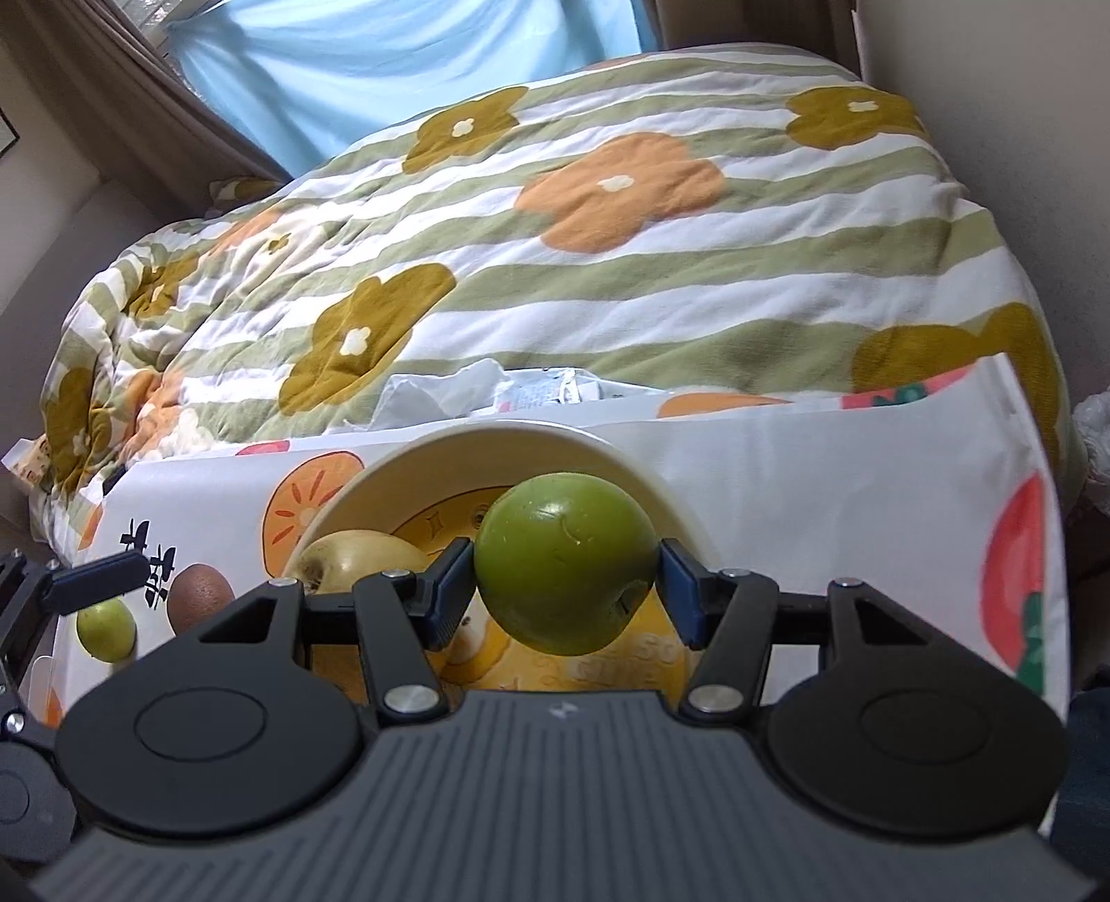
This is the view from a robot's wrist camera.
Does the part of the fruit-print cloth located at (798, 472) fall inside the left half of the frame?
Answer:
No.
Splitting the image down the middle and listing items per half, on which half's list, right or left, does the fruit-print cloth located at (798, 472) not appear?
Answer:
Left.
